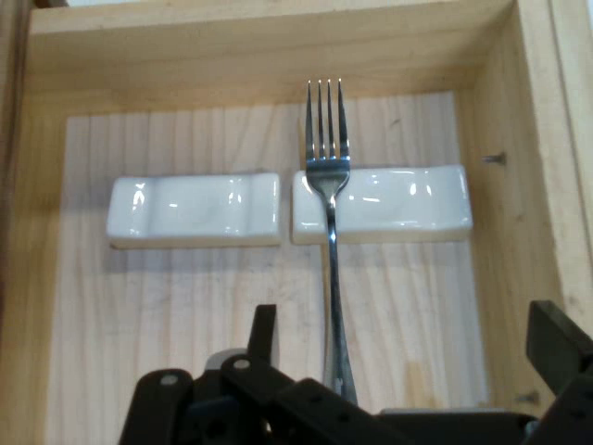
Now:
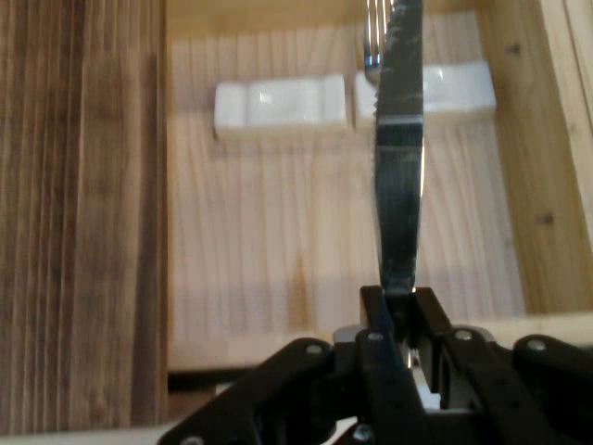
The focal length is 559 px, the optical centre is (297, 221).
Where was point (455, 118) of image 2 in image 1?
[420, 237]
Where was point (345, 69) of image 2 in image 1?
[283, 164]
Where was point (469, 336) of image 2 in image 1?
on the gripper
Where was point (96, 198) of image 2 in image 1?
out of view
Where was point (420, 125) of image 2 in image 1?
moved
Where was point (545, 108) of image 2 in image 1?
[535, 255]
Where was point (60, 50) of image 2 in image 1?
out of view
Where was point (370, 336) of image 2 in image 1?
on the gripper
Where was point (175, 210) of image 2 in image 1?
[52, 343]
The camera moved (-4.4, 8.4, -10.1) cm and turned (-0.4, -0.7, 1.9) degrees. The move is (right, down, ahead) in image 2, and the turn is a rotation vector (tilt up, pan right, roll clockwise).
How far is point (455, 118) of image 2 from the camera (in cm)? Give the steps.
Same point in image 1: (420, 237)
Lens distortion: small
With the camera's turn undone = (420, 237) rotated by (0.4, 0.7, -1.9) degrees = (428, 229)
Shift in y = 229 - 118 = 111 px
Pixels from centre = 229 - 221 = 8 px
Depth = (focal length * move down - pixels from centre * move ahead) / shift = (559 * 8.4 - 8 * (-10.1)) / 111 = (4695.6 - (-80.8)) / 111 = 4776.4 / 111 = 43.0 cm
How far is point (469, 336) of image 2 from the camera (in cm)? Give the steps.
Same point in image 1: it moves with the camera, so can't triangulate
Depth ~ 13.9 cm
